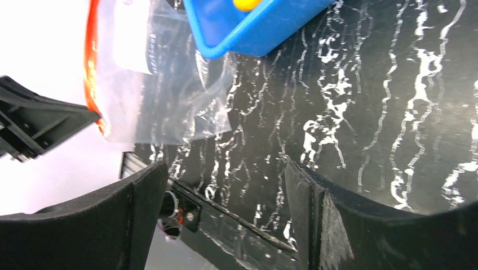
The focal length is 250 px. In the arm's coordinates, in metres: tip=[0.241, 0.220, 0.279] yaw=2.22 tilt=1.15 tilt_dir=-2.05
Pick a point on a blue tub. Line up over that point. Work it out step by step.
Blue tub: at (216, 32)
Spot straight below the gripper: (357, 161)
Offset right in the image ≈ -0.186 m
Offset up in the image ≈ 0.219 m
Image right, in the arm's axes = (cos(yaw), sin(yaw)) = (cos(2.22), sin(2.22)) = (-0.605, 0.797)
Image up, in the arm's axes = (-sin(yaw), cos(yaw)) = (-0.797, -0.605)
Move = offset right * image right + offset up * image up = -0.186 * (-0.605, 0.797) + 0.219 * (-0.797, -0.605) = (-0.062, -0.281) m
New position = tip + move = (0.241, 0.220) + (-0.062, -0.281) = (0.179, -0.061) m
Length of the move = sqrt((-0.062)^2 + (-0.281)^2) = 0.288 m
Already lined up (within 0.02 m)? 0.288 >= 0.02, so no
